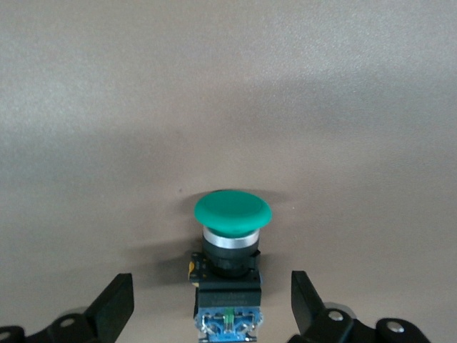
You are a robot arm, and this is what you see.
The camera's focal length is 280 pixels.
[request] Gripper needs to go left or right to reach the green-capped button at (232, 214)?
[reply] right
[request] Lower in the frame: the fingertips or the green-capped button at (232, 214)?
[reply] the fingertips
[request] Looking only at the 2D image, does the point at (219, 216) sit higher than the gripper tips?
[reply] yes
